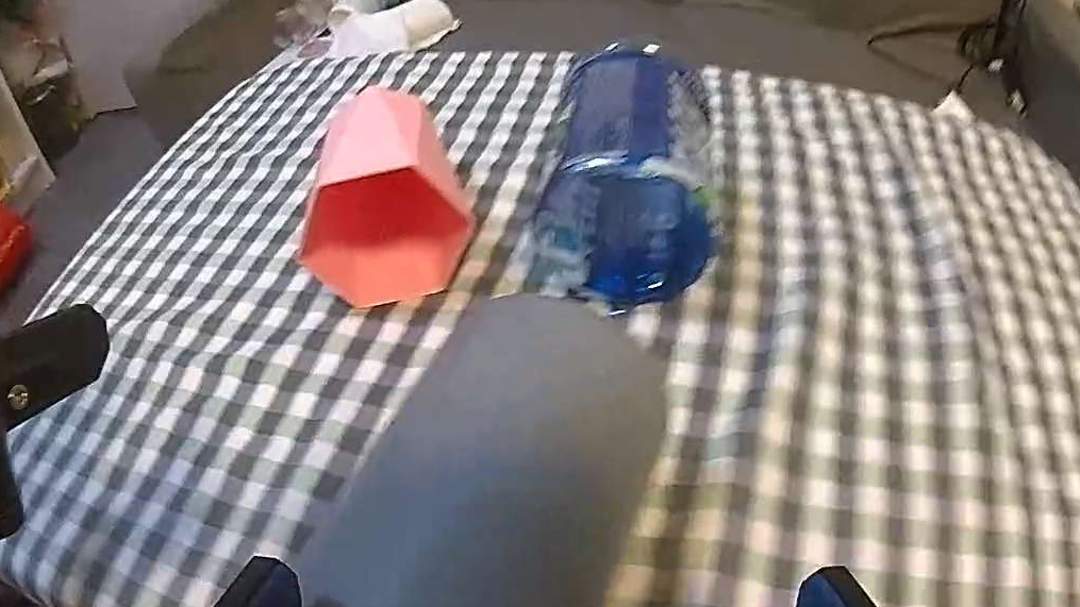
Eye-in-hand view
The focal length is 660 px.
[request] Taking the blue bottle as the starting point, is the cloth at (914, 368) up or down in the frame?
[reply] down
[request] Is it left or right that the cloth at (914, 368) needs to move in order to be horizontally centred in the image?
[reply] left
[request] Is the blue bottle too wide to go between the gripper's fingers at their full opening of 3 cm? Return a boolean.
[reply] true
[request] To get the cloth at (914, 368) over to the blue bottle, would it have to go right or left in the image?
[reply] left
